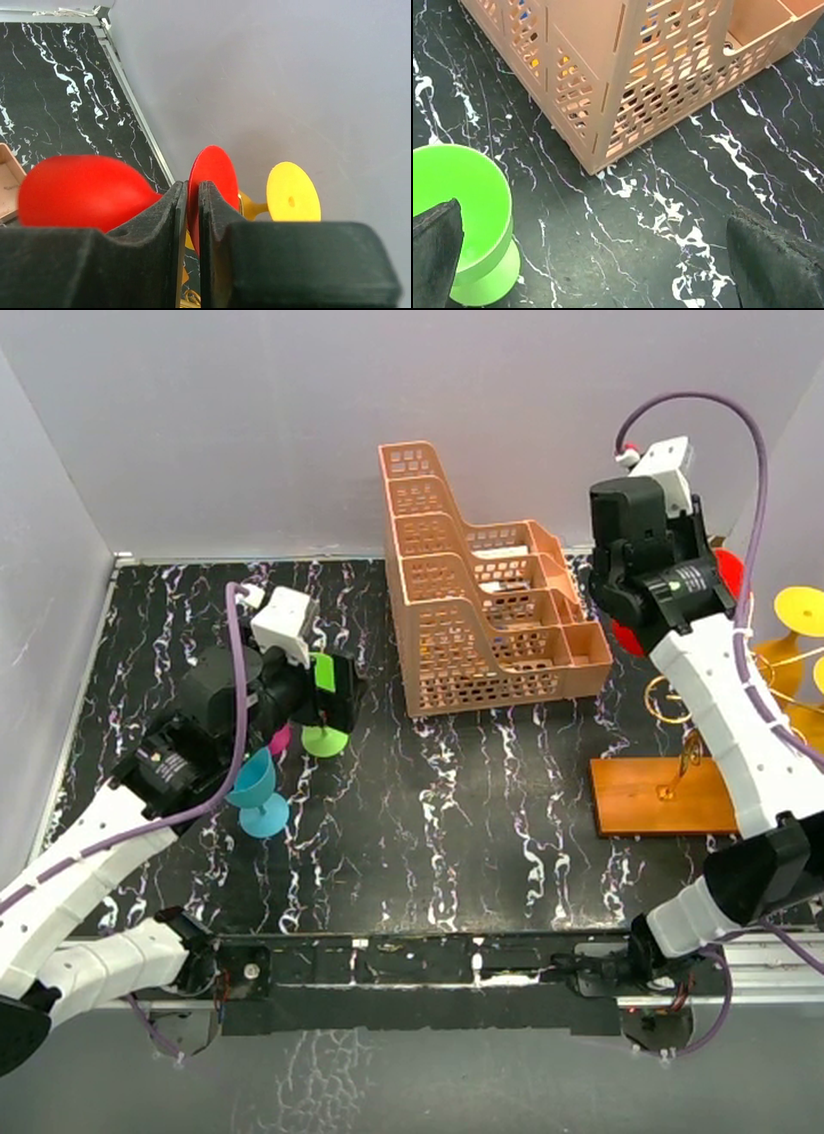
Work out how far left or right the green cup at (485, 196) is from the claw.
A: 73 mm to the right
B: 73 mm to the left
B
Would moving the gripper 51 mm in its pointing direction leave it still before the green cup at (485, 196)?
A: No
B: Yes
B
